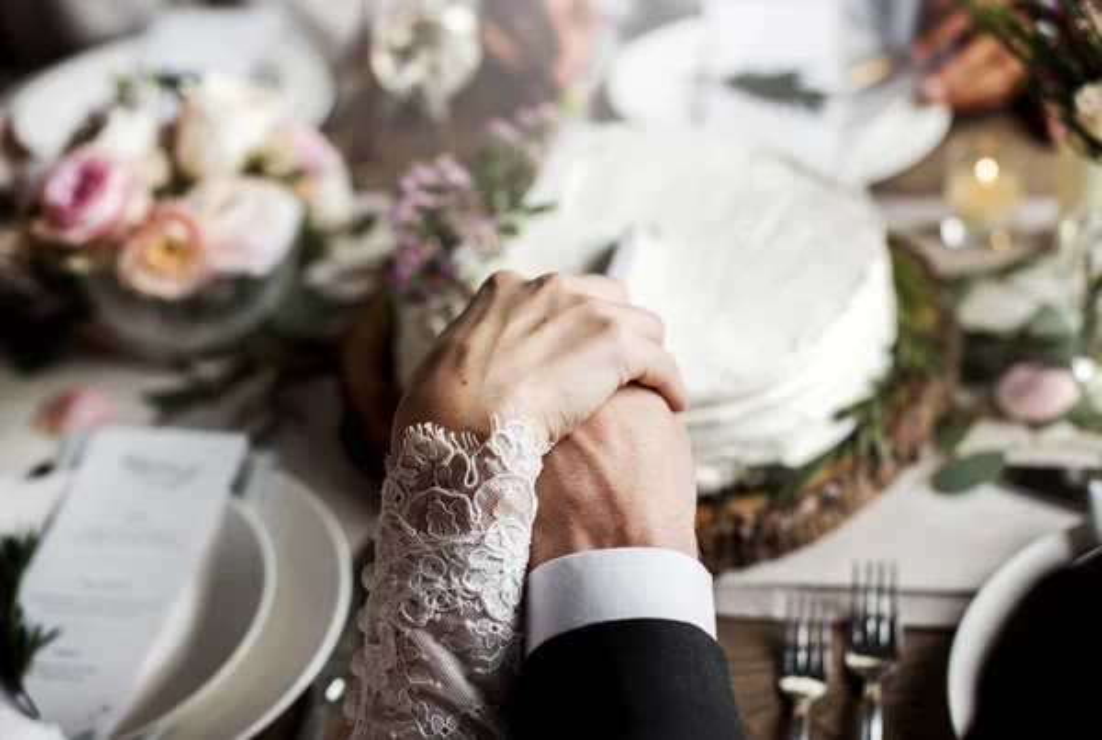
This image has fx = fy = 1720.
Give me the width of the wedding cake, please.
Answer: Approximately 24 cm.
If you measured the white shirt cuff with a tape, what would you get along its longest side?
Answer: 9 cm end to end.
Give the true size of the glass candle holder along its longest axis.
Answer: 8 cm or so.
